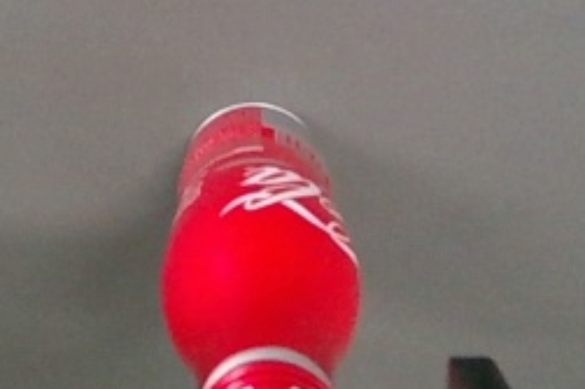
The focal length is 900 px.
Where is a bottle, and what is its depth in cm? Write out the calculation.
Location: (262, 269)
Endpoints: (166, 320), (355, 320)
Size in pixels = 355 - 166 = 189 px
Real size: about 4.4 cm
Distance = focal length * real size / size in pixels = 900 * 4.4 / 189 = 21.0 cm
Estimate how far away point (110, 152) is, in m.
0.333
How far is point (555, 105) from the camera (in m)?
0.332
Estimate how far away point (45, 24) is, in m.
0.324
